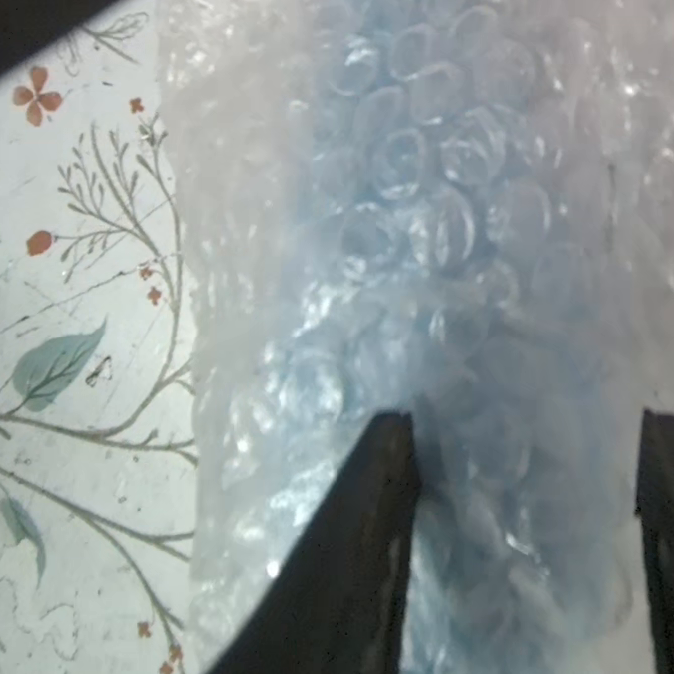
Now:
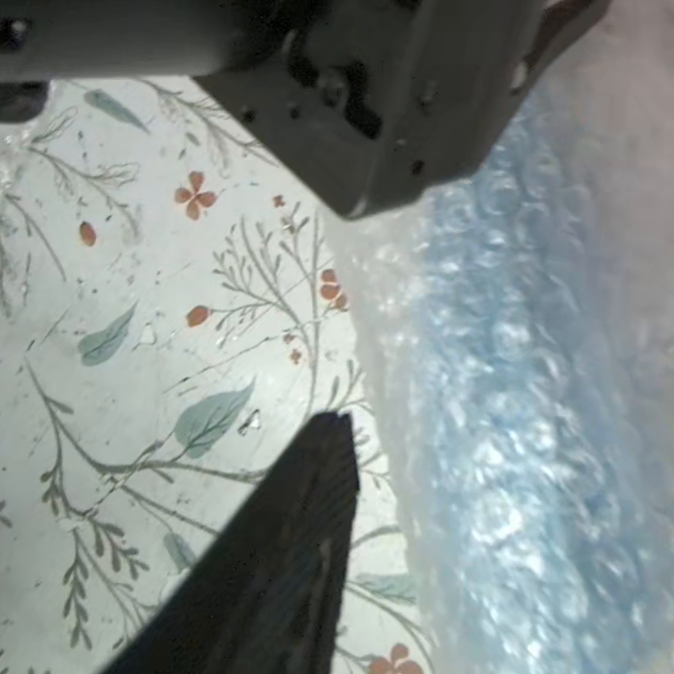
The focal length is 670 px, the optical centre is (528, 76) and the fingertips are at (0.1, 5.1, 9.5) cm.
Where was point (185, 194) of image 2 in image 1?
[25, 94]
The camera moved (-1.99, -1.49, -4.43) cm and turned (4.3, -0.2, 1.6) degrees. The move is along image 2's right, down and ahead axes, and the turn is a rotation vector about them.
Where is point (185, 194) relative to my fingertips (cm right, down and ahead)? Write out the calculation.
Same point in image 1: (25, 94)
Lens distortion: small
Without the rotation = (25, 94) rotated by (-4.3, 0.2, -1.6) degrees = (27, 158)
Shift in x = 27 - 185 = -158 px
Pixels from centre = 27 - 528 = -501 px
Depth = (focal length * move right - pixels from centre * move ahead) / shift = (670 * (-1.99) - (-501) * (-4.43)) / (-158) = (-1333.3 - 2219.43) / (-158) = -3552.73 / (-158) = 22.5 cm
Right of the camera: about -11.6 cm
Down from the camera: about 3.7 cm
From the fingertips = (right, down, depth) - fingertips = (-11.6, 3.7, 22.5) - (0.1, 5.1, 9.5) = (-11.7, -1.4, 13.0) cm
Between the fingers? no
